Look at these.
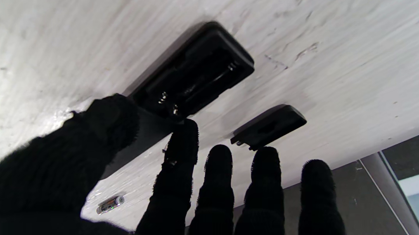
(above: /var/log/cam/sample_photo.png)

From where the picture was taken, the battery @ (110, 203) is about 25 cm away.
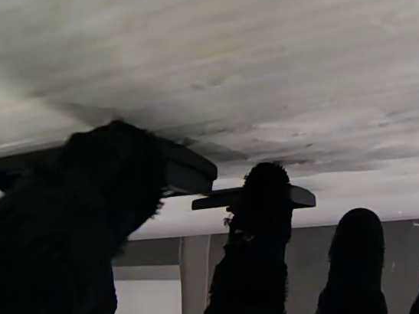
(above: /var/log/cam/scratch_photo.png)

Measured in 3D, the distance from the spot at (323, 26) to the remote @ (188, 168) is 7 cm.
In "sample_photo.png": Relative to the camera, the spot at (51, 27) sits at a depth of 8 cm.
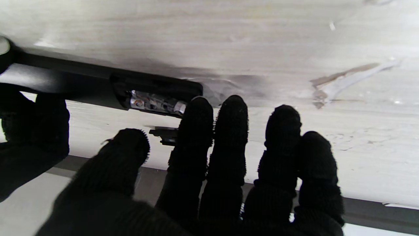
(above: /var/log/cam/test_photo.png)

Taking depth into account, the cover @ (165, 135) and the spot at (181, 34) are 14 cm apart.
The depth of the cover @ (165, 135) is 20 cm.
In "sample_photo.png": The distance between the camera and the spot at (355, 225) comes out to 41 cm.
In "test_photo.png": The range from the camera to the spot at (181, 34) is 8 cm.
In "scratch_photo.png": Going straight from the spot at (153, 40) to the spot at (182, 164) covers 5 cm.
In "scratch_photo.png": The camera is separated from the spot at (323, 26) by 6 cm.
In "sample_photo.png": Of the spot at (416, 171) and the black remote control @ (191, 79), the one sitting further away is the spot at (416, 171).
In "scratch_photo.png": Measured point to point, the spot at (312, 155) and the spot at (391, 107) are 4 cm apart.
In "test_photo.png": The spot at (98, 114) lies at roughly 19 cm from the camera.
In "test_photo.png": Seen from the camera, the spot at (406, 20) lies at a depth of 6 cm.
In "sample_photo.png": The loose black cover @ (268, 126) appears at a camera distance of 18 cm.
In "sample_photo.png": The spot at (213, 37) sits 9 cm from the camera.
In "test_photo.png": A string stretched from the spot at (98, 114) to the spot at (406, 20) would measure 23 cm.
